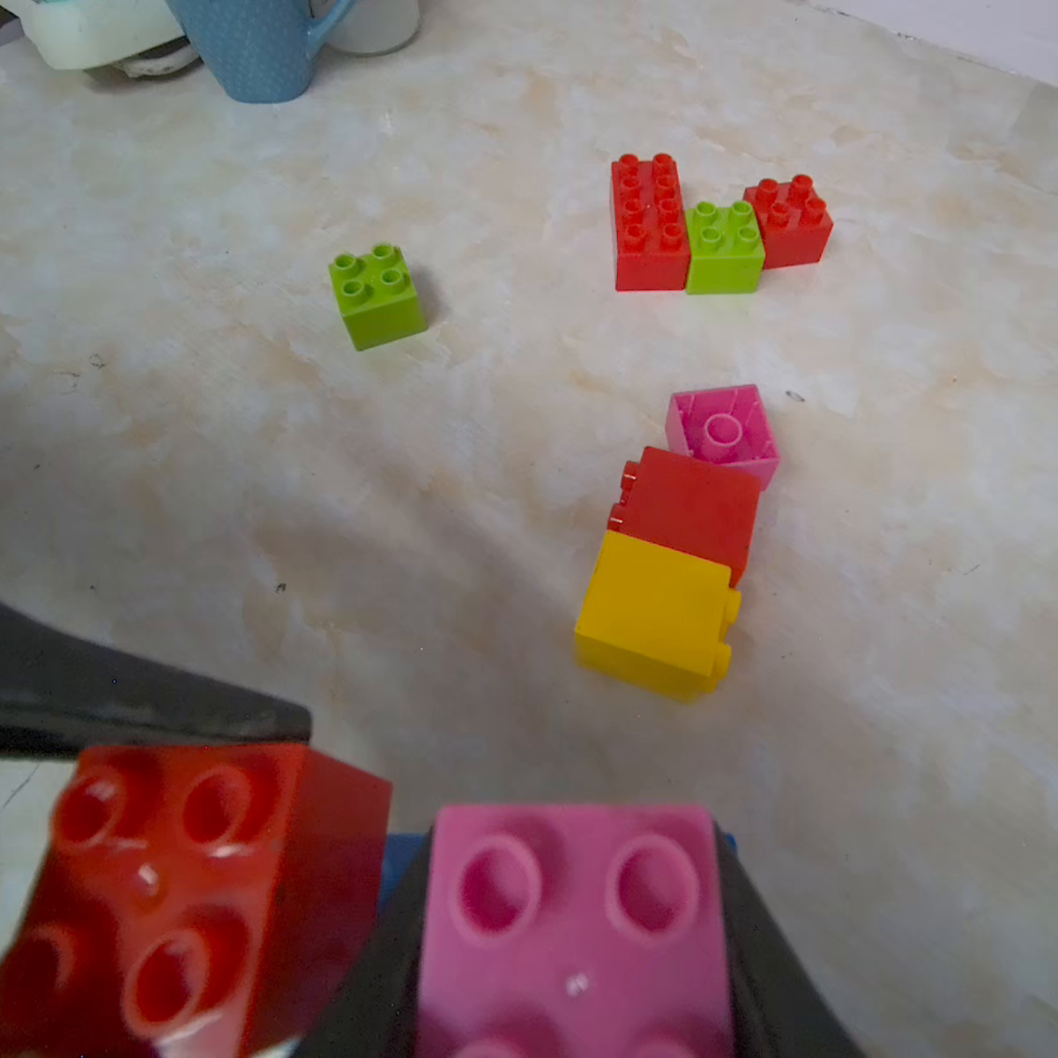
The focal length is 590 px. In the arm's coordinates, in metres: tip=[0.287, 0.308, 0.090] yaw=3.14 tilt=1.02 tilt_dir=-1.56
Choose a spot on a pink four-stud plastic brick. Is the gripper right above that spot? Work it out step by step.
Pink four-stud plastic brick: pixel (576, 951)
Spot straight below the gripper: (578, 847)
Offset right in the image ≈ 0.000 m
Offset up in the image ≈ -0.012 m
Image right, in the arm's axes = (cos(yaw), sin(yaw)) = (cos(3.14), sin(3.14)) = (-1.000, 0.002)
Image up, in the arm's axes = (-sin(yaw), cos(yaw)) = (-0.002, -1.000)
Move = offset right × image right + offset up × image up = 0.000 × (-1.000, 0.002) + (-0.012) × (-0.002, -1.000) = (0.000, 0.012) m
Goal = tip + move = (0.287, 0.308) + (0.000, 0.012) = (0.287, 0.320) m
Distance to move = √(0.000² + 0.012²) = 0.012 m
Lined up (within 0.02 m)? 0.012 < 0.02, so yes
